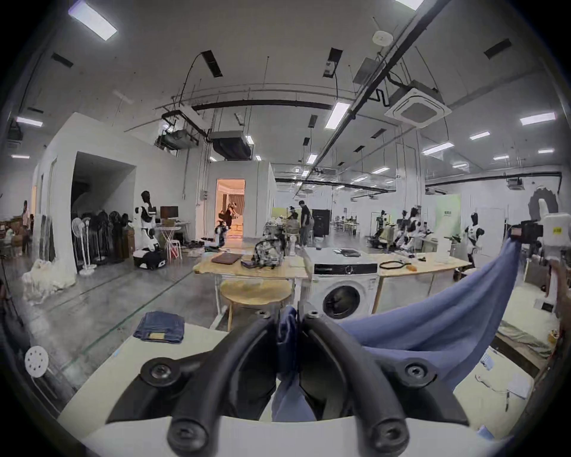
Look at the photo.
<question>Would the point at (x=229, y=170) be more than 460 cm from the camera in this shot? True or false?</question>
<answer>true</answer>
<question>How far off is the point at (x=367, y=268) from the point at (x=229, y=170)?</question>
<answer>Roughly 605 cm in a straight line.</answer>
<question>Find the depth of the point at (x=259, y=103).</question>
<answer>Close to 309 cm.</answer>
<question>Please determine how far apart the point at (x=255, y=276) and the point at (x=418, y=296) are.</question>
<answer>Approximately 274 cm.</answer>
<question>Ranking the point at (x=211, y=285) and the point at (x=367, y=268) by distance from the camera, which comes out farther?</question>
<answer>The point at (x=211, y=285), it's more distant.</answer>
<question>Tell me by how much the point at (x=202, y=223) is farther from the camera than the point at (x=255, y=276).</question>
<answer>448 cm more distance.</answer>
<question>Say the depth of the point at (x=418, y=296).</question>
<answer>Roughly 216 cm.</answer>
